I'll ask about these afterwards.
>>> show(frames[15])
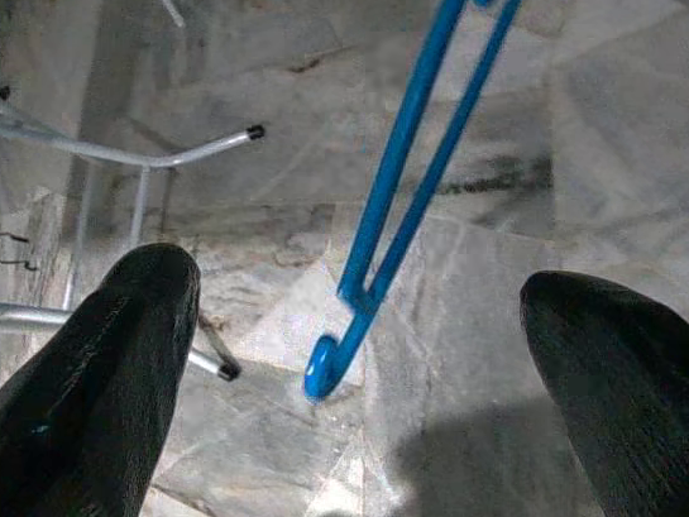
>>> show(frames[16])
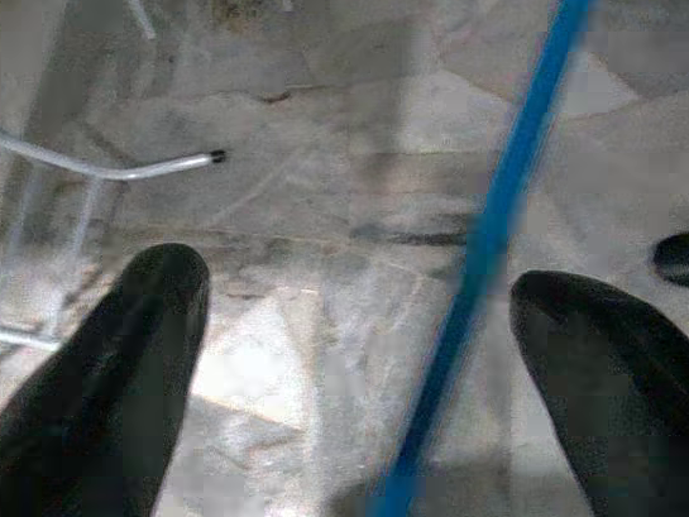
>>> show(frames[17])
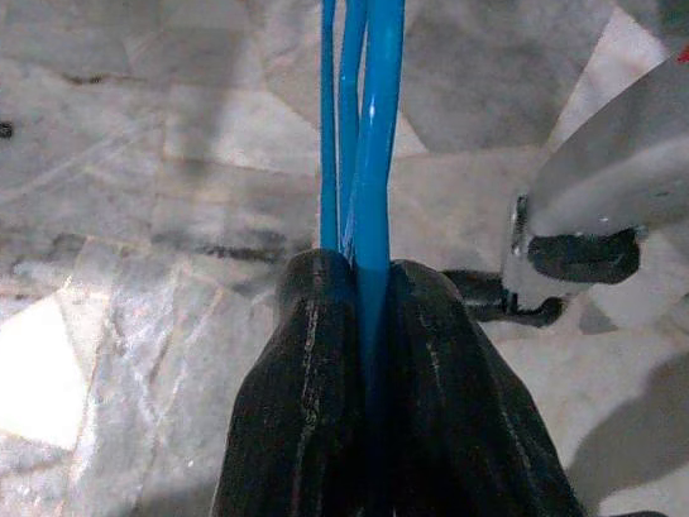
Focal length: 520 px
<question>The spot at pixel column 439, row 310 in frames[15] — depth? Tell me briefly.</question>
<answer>I'd estimate 30.9 inches.</answer>
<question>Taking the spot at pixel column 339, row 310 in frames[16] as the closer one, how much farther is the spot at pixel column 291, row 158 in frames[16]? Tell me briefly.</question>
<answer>About 5.1 inches.</answer>
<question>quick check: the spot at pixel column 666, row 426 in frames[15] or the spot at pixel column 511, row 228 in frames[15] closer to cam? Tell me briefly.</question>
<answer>That would be the spot at pixel column 666, row 426 in frames[15].</answer>
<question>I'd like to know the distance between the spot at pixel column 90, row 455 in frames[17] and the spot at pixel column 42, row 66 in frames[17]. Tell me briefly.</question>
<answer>Estimated: 27.3 inches.</answer>
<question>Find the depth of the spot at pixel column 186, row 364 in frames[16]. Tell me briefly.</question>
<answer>The depth is 3.3 inches.</answer>
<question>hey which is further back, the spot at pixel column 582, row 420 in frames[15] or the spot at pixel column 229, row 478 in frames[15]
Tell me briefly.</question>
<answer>The spot at pixel column 229, row 478 in frames[15].</answer>
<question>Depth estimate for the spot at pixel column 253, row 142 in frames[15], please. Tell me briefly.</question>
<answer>That's 42.0 inches.</answer>
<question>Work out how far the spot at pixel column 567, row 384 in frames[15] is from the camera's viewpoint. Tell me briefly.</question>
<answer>That's 3.5 inches.</answer>
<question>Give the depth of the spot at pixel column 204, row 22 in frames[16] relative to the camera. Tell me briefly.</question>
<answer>That's 46.8 inches.</answer>
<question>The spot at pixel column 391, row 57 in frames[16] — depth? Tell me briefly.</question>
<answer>I'd say 36.6 inches.</answer>
